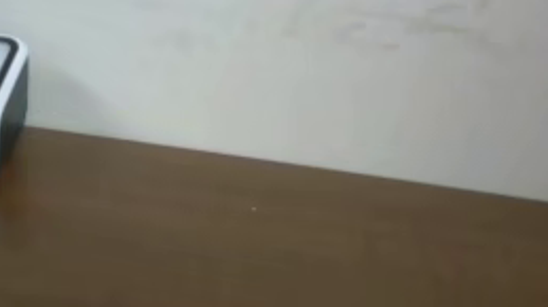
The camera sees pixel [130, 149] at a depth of 61.2 centimeters.
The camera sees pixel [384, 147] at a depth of 63.8 centimeters.
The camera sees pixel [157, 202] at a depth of 53.2 centimeters.
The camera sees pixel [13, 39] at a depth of 55.6 centimeters.
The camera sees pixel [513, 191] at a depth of 65.4 centimeters.
